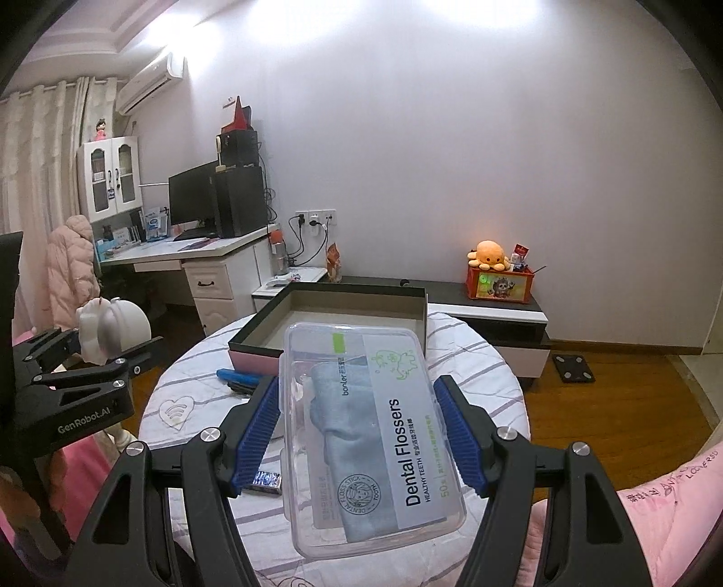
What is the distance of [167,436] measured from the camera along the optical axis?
0.272 metres

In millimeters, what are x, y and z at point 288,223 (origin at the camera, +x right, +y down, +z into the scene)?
(-399, -508, 1553)

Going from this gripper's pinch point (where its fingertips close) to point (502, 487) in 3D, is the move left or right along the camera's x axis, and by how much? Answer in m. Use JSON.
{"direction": "right", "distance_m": 0.035}

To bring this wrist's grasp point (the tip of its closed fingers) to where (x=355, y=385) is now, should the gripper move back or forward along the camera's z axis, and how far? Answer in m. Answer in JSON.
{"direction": "back", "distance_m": 0.026}

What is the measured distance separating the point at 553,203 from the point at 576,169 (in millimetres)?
263

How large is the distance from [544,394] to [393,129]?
1547 millimetres

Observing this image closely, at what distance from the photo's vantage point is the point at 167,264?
4.074 feet

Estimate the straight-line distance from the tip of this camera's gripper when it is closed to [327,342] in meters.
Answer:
0.029

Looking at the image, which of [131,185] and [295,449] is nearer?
[295,449]

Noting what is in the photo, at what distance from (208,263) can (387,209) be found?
935mm

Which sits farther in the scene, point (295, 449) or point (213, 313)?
point (213, 313)

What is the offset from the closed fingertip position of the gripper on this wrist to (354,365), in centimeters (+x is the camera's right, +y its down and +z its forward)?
(-0.2, -1.4, -1.9)

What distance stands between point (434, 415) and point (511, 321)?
3.892ft

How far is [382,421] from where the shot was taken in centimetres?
9.4

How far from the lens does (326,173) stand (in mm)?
1371

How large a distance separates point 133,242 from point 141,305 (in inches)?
25.59

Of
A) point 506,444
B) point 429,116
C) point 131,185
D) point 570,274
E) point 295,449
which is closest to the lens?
point 506,444

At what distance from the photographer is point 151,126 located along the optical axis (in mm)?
1432

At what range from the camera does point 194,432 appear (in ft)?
0.938

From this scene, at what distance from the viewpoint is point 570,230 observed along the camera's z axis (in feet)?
3.752

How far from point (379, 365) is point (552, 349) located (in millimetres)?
1822

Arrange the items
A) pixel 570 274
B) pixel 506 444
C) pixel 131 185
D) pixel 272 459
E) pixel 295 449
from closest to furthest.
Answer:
pixel 506 444 → pixel 295 449 → pixel 272 459 → pixel 570 274 → pixel 131 185

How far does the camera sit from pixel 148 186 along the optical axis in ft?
5.569

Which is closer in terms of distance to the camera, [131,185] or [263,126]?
[263,126]

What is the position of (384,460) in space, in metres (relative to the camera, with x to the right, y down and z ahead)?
(0.010, 0.051, 0.084)

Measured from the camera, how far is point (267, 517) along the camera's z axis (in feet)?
0.649

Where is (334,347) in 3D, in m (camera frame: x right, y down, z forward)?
(-0.009, 0.016, 0.115)
